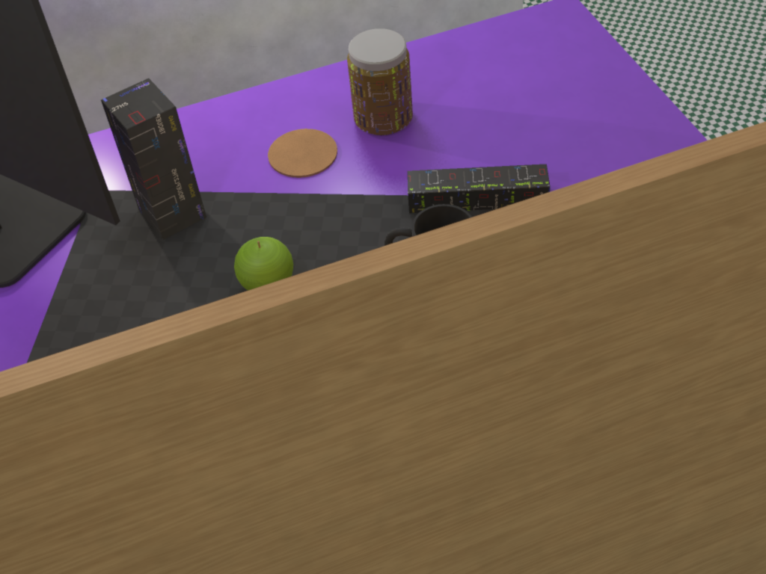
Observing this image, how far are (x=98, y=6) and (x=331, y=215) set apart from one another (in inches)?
21.74

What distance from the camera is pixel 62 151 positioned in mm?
1164

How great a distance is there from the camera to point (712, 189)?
748 mm

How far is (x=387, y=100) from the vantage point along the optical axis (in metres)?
1.436

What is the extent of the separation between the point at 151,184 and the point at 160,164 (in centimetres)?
2.9

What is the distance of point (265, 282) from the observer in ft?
4.152

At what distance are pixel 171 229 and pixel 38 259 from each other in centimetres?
17.8

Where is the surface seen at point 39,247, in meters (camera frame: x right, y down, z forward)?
(-0.455, -0.052, 1.375)

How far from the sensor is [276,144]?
1.487 m

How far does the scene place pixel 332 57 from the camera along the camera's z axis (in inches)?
72.74

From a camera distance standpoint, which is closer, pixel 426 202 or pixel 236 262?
pixel 236 262

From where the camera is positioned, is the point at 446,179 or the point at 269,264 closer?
the point at 269,264

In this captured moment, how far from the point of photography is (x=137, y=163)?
50.37 inches

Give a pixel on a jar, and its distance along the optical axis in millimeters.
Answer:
(380, 81), 1410 millimeters

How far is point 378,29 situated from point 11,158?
1.709 ft

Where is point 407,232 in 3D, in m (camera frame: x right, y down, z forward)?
(0.029, -0.066, 1.245)

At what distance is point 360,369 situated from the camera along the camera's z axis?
29.37 inches

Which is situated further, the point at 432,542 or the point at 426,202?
the point at 426,202
